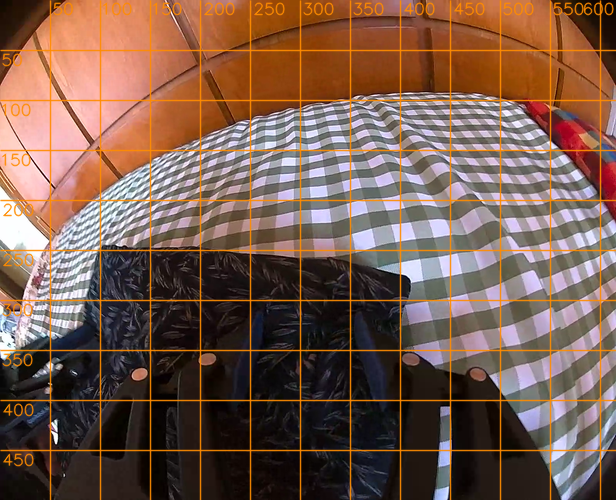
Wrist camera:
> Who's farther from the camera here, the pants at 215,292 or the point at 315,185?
The point at 315,185.
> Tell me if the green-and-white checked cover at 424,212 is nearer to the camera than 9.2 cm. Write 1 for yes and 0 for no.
0
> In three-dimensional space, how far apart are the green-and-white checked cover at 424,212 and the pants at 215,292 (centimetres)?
16.1 cm.
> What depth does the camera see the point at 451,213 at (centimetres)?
16.1 cm.
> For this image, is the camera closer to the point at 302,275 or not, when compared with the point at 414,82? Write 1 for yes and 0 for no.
1
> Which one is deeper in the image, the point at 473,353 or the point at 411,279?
The point at 411,279.
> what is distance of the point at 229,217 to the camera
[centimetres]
21.8 cm.
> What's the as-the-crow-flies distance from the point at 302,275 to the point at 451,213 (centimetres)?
12.9 cm.
